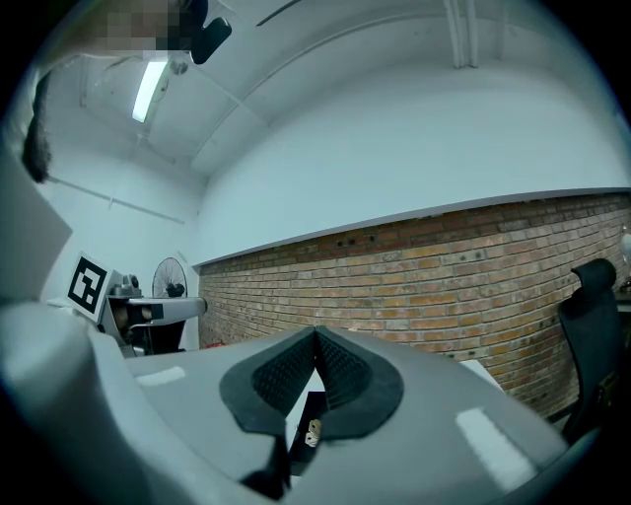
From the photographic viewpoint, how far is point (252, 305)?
1.247 meters

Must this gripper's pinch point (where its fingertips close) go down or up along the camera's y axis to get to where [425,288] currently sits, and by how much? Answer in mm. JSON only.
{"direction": "down", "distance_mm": 130}

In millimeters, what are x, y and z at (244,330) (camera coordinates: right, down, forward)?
(-676, 765, 1259)

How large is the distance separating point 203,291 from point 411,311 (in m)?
2.535

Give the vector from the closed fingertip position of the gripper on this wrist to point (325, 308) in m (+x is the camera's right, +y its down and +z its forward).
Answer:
(0.078, 0.298, 0.778)

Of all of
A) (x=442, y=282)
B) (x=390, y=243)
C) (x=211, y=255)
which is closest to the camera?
(x=442, y=282)

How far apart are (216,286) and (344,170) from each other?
193.3 centimetres

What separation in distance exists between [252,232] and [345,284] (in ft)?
2.860

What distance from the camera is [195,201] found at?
7.470ft

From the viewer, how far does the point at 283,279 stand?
1.109 metres

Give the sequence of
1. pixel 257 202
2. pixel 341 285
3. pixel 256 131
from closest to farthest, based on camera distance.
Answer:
1. pixel 341 285
2. pixel 257 202
3. pixel 256 131

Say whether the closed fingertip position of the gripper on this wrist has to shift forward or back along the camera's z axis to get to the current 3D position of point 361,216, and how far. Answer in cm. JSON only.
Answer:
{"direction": "forward", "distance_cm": 63.6}

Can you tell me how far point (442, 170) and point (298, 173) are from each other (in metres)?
0.944

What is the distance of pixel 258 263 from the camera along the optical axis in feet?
4.272

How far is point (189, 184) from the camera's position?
7.190 ft

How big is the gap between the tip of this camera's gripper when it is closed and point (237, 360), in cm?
5.8

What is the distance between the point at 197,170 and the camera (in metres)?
2.273

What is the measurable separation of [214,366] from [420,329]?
2.799 ft

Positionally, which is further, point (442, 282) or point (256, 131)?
point (256, 131)

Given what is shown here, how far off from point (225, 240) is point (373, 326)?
1.576 metres

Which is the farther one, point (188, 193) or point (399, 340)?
point (188, 193)

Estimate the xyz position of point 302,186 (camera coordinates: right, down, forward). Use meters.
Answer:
(-0.087, -0.463, 1.016)

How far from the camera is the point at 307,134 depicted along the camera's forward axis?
1133 millimetres

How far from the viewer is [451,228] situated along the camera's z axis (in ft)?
1.981

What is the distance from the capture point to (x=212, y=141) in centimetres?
178.4

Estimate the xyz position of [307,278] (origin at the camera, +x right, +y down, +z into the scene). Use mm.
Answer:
(-49, 185, 1000)

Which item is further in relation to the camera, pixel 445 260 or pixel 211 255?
pixel 211 255
